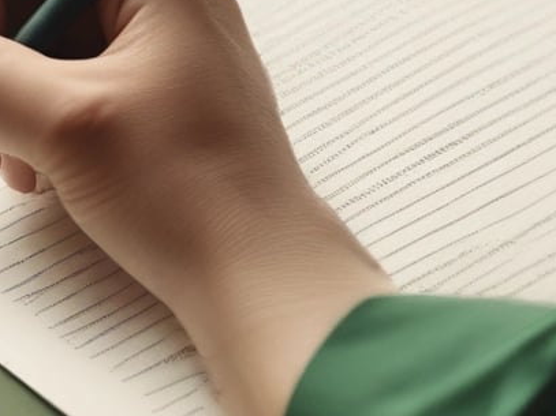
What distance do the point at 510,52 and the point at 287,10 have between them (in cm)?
11

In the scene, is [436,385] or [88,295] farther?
[88,295]

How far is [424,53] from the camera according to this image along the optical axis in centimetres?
69

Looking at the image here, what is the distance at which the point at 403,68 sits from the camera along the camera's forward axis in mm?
686

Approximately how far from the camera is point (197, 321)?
542 millimetres

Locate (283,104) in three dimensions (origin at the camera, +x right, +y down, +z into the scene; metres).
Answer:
(0.00, -0.05, 0.66)

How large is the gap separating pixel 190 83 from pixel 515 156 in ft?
0.54

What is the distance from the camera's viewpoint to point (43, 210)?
61cm

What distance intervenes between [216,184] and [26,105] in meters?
0.08

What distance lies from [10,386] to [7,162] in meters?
0.10

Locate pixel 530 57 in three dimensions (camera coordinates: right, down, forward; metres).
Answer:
(0.12, -0.07, 0.70)

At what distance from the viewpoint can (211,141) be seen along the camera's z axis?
56 cm

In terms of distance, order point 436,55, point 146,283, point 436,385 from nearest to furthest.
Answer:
1. point 436,385
2. point 146,283
3. point 436,55

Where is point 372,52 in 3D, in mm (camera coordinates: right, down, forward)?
(45, -74, 693)

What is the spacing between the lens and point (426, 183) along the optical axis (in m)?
0.63

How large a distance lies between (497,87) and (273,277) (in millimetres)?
200

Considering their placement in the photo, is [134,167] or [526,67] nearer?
[134,167]

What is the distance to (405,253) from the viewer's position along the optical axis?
61cm

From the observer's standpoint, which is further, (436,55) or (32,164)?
(436,55)

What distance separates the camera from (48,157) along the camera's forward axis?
0.55 meters

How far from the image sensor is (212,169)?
0.55 m

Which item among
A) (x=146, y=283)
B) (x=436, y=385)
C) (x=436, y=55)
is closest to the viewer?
(x=436, y=385)

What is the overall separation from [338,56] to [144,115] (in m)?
0.17
